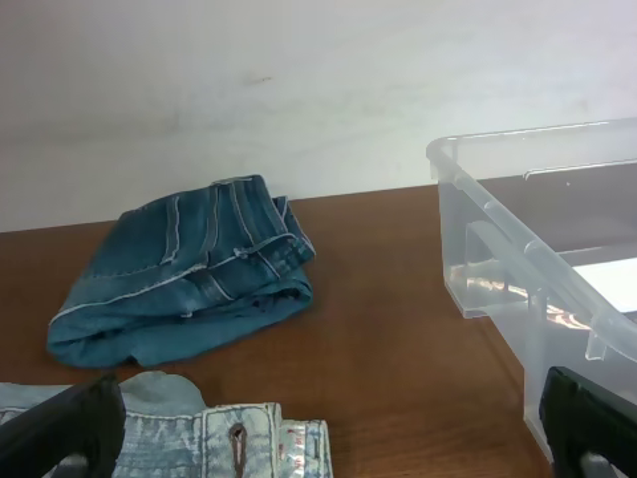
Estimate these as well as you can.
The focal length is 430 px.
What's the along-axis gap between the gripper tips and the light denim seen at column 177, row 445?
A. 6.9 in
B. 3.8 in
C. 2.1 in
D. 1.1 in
B
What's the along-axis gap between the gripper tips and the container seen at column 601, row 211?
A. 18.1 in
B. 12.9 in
B
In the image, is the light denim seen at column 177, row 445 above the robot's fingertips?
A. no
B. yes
A
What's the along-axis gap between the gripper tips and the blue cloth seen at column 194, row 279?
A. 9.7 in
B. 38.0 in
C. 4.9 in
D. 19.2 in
A
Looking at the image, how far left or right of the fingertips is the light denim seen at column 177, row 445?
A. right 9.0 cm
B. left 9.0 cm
B
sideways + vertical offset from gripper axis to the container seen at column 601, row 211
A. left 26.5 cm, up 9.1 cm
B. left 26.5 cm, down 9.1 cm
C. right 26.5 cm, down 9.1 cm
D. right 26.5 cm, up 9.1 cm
C
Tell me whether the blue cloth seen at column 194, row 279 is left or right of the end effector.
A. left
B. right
A
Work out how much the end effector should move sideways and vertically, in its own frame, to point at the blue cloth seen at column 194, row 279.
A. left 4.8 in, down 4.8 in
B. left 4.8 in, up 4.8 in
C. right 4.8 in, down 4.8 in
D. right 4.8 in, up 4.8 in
A
